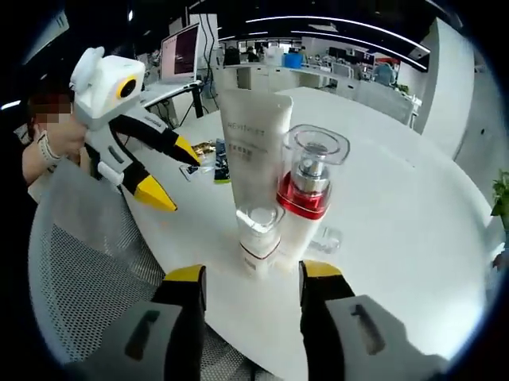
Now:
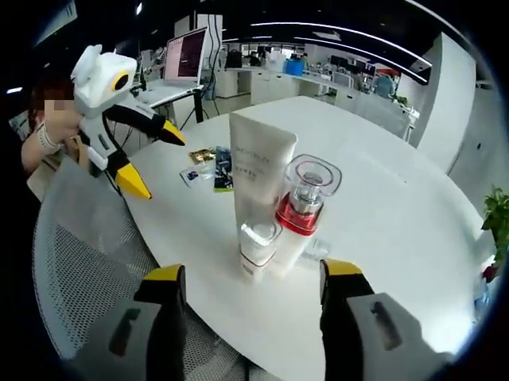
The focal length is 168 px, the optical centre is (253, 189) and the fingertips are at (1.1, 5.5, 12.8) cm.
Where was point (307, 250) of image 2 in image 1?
[316, 240]
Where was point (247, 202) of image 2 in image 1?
[243, 185]
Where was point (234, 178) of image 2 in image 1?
[228, 159]
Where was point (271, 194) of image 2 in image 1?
[270, 174]
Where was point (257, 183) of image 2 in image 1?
[253, 162]
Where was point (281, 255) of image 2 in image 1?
[286, 245]
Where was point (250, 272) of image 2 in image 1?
[253, 266]
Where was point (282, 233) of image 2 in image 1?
[285, 218]
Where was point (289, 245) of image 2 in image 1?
[295, 233]
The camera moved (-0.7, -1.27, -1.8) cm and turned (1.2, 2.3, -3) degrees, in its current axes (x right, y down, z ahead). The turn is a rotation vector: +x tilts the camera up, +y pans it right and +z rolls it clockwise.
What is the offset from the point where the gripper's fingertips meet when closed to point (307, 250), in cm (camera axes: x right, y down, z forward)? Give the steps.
In image 1: (316, 240)
Lens distortion: small
Corrected for the turn = (316, 240) rotated by (-1.2, -2.3, 3) degrees = (306, 246)
Disparity in y = 246 - 250 = -4 px, too small to triangulate
Depth ~ 23.3 cm
Right of the camera ~ 8.2 cm
Down from the camera ~ 9.3 cm
Offset = (right, down, depth) - fingertips = (8.2, 9.3, 23.3) - (1.1, 5.5, 12.8) = (7.1, 3.8, 10.5) cm
Between the fingers? no
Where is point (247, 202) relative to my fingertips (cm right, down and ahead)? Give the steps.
In image 1: (243, 185)
Lens distortion: small
Corrected for the turn = (243, 185) rotated by (-1.2, -2.3, 3) degrees = (236, 188)
Disparity in y = 188 - 202 = -14 px
Pixels from centre = 188 - 189 = -1 px
Depth = (focal length * move down - pixels from centre * move ahead) / disparity = (168 * (-1.27) - (-1) * (-1.8)) / (-14) = (-213.36 - 1.8) / (-14) = -215.16 / (-14) = 15.4 cm
Right of the camera = (x - centre x) * depth / focal length = (247 - 253) * 15.4 / 168 = -0.6 cm
Down from the camera = (y - centre y) * depth / focal length = (202 - 189) * 15.4 / 168 = 1.2 cm
Offset = (right, down, depth) - fingertips = (-0.6, 1.2, 15.4) - (1.1, 5.5, 12.8) = (-1.7, -4.3, 2.6) cm
Between the fingers? no
